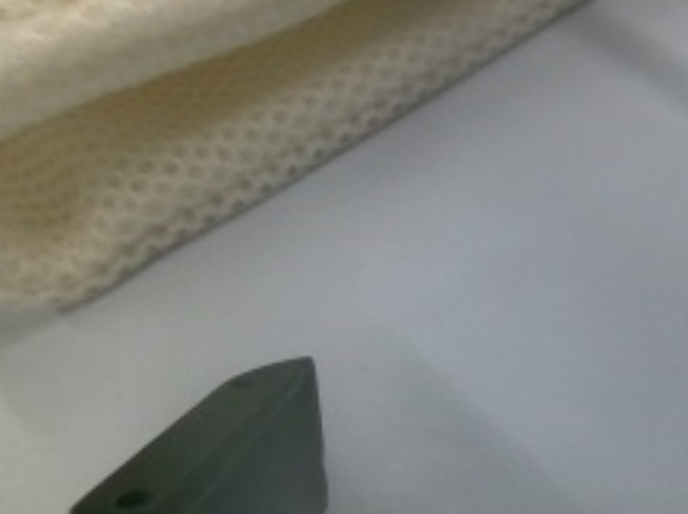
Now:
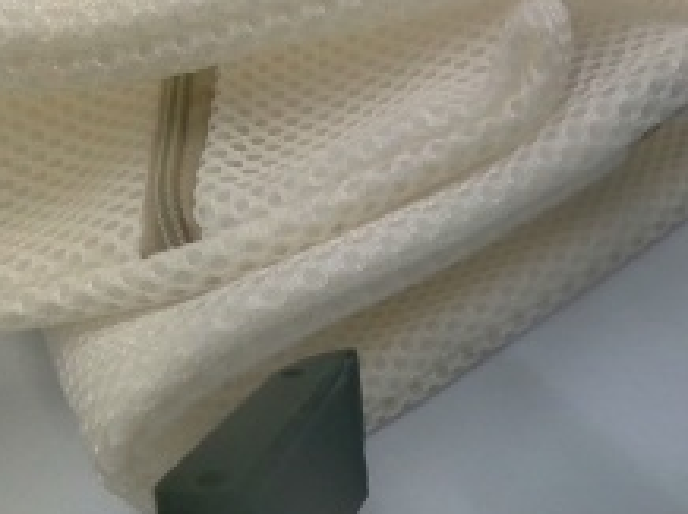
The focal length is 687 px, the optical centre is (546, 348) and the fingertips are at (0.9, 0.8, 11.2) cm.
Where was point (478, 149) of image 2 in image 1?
out of view
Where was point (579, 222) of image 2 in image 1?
[410, 20]
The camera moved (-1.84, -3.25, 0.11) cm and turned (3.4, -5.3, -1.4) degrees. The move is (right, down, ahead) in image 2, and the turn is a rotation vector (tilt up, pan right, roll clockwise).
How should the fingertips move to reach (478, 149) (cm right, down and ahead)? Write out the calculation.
Same point in image 1: out of view, so can't triangulate
Depth ≈ 13.1 cm
Right of the camera = (x - centre x) · depth / focal length = (478 - 546) · 13.1 / 687 = -1.3 cm
Down from the camera = (y - centre y) · depth / focal length = (149 - 348) · 13.1 / 687 = -3.8 cm
Offset = (right, down, depth) - fingertips = (-1.3, -3.8, 13.1) - (0.9, 0.8, 11.2) = (-2.2, -4.6, 1.9) cm
Between the fingers? no
